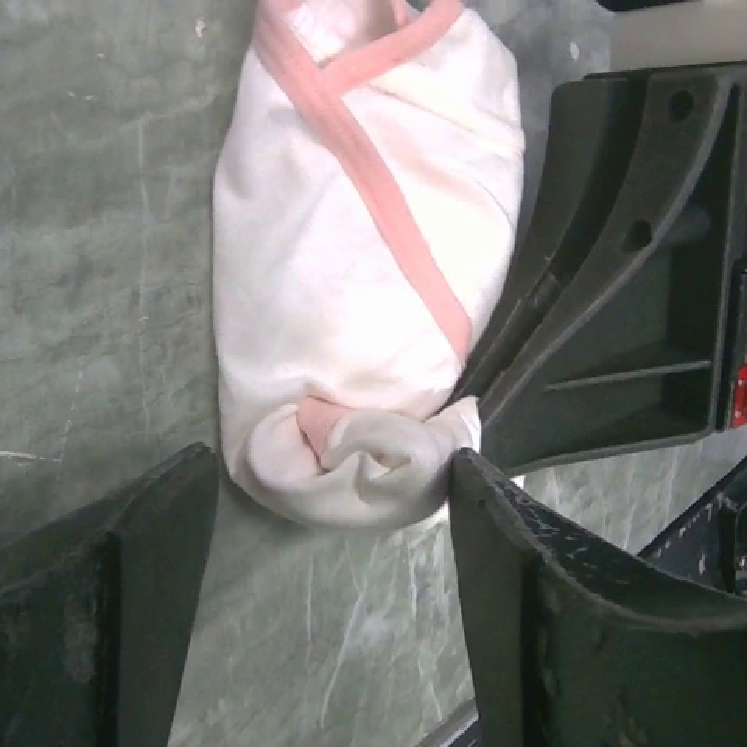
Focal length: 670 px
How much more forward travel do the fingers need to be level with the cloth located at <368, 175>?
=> 5.3 centimeters
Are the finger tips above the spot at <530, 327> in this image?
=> no
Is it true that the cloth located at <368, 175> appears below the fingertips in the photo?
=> no
